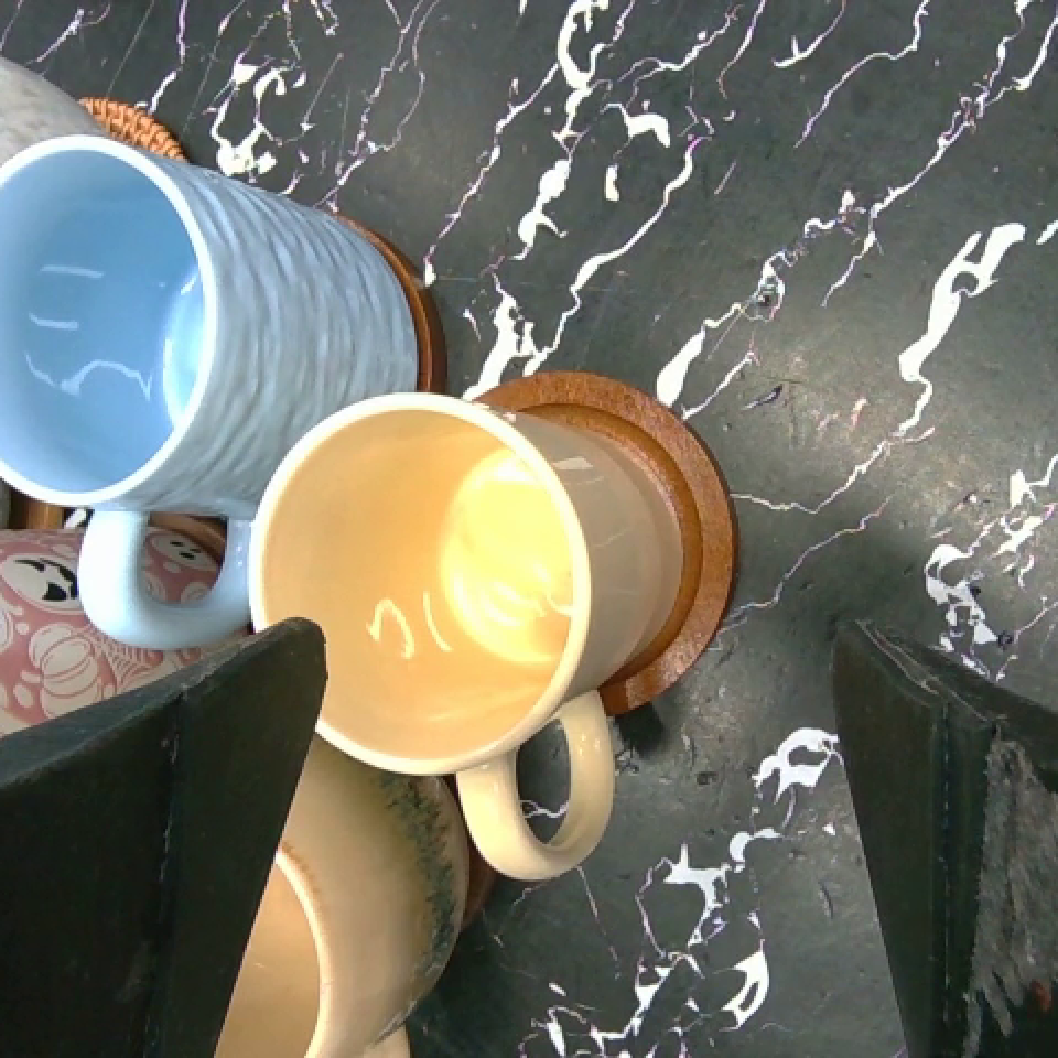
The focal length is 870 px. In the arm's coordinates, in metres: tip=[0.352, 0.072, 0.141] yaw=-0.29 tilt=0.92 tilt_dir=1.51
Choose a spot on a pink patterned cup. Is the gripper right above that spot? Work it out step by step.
Pink patterned cup: at (12, 655)
Where the gripper would land: (698, 593)
Gap right in the image ≈ -0.156 m
Gap up in the image ≈ -0.012 m
Image right, in the arm's axes = (cos(yaw), sin(yaw)) = (cos(-0.29), sin(-0.29)) = (0.958, -0.286)
Image up, in the arm's axes = (-sin(yaw), cos(yaw)) = (0.286, 0.958)
Move = gap right × image right + gap up × image up = -0.156 × (0.958, -0.286) + (-0.012) × (0.286, 0.958) = (-0.153, 0.033) m
Target = tip + move = (0.352, 0.072) + (-0.153, 0.033) = (0.199, 0.105) m
Length of the move = √((-0.153)² + 0.033²) = 0.157 m
Lined up (within 0.02 m)? 0.157 ≥ 0.02, so no
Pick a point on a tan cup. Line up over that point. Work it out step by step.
Tan cup: at (481, 556)
Where the gripper would land: (698, 593)
Gap right in the image ≈ -0.047 m
Gap up in the image ≈ 0.012 m
Image right, in the arm's axes = (cos(yaw), sin(yaw)) = (cos(-0.29), sin(-0.29)) = (0.958, -0.286)
Image up, in the arm's axes = (-sin(yaw), cos(yaw)) = (0.286, 0.958)
Move = gap right × image right + gap up × image up = -0.047 × (0.958, -0.286) + 0.012 × (0.286, 0.958) = (-0.042, 0.025) m
Target = tip + move = (0.352, 0.072) + (-0.042, 0.025) = (0.310, 0.097) m
Length of the move = √((-0.042)² + 0.025²) = 0.049 m
Lined up already (within 0.02 m)? 0.049 ≥ 0.02, so no
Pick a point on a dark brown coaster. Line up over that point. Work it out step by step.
Dark brown coaster: at (629, 417)
Where the gripper would land: (698, 593)
Gap right in the image ≈ -0.020 m
Gap up in the image ≈ 0.053 m
Image right, in the arm's axes = (cos(yaw), sin(yaw)) = (cos(-0.29), sin(-0.29)) = (0.958, -0.286)
Image up, in the arm's axes = (-sin(yaw), cos(yaw)) = (0.286, 0.958)
Move = gap right × image right + gap up × image up = -0.020 × (0.958, -0.286) + 0.053 × (0.286, 0.958) = (-0.004, 0.056) m
Target = tip + move = (0.352, 0.072) + (-0.004, 0.056) = (0.348, 0.128) m
Length of the move = √((-0.004)² + 0.056²) = 0.056 m
Lined up already (within 0.02 m)? 0.056 ≥ 0.02, so no
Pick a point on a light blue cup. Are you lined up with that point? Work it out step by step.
Light blue cup: at (153, 320)
Where the gripper would land: (698, 593)
Gap right in the image ≈ -0.164 m
Gap up in the image ≈ 0.085 m
Image right, in the arm's axes = (cos(yaw), sin(yaw)) = (cos(-0.29), sin(-0.29)) = (0.958, -0.286)
Image up, in the arm's axes = (-sin(yaw), cos(yaw)) = (0.286, 0.958)
Move = gap right × image right + gap up × image up = -0.164 × (0.958, -0.286) + 0.085 × (0.286, 0.958) = (-0.133, 0.128) m
Target = tip + move = (0.352, 0.072) + (-0.133, 0.128) = (0.219, 0.200) m
Length of the move = √((-0.133)² + 0.128²) = 0.185 m
Lined up (within 0.02 m)? 0.185 ≥ 0.02, so no
